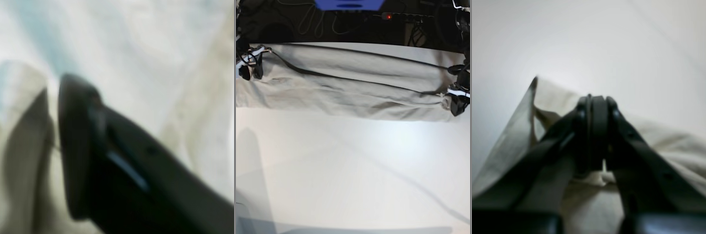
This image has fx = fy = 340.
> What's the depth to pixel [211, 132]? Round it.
~7 inches
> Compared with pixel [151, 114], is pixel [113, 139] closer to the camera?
yes
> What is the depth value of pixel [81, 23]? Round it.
~5 inches
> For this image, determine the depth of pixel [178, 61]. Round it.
~6 inches
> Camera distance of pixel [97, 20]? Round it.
~6 inches
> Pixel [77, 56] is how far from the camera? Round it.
~5 inches
